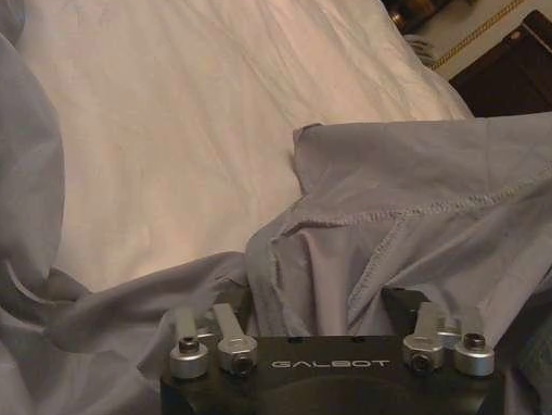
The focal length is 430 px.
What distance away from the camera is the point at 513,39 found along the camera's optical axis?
81.99 inches

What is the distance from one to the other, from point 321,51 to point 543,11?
205.4 centimetres

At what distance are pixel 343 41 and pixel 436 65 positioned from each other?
179.4 cm

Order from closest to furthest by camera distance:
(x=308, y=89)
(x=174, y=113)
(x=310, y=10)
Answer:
(x=174, y=113) < (x=308, y=89) < (x=310, y=10)

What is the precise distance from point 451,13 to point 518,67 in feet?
2.33

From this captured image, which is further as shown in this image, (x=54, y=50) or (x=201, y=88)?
(x=201, y=88)

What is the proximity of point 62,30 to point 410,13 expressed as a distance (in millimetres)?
2582

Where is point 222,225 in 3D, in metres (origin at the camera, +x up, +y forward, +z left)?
(-0.011, 0.270, 0.033)

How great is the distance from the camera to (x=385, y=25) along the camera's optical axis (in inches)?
53.64

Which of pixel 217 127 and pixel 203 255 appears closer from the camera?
pixel 203 255

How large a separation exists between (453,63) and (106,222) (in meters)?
2.57

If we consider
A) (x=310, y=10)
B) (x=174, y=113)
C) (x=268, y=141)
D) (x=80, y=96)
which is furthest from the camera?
(x=310, y=10)

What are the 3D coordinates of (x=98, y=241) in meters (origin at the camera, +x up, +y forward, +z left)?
(-0.016, 0.203, 0.083)

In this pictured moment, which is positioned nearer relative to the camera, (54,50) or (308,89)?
(54,50)

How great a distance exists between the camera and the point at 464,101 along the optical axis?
2189mm

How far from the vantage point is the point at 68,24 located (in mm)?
256

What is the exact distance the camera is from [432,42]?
254.7 cm

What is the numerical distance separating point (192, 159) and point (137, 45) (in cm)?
9.2

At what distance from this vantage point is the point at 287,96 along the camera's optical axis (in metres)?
0.48

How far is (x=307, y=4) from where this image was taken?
2.672 feet

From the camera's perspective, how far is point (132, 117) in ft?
0.85

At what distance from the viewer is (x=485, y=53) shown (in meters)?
2.17

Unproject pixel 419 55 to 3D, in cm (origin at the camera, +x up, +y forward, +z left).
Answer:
(81.3, 224.3, -76.9)
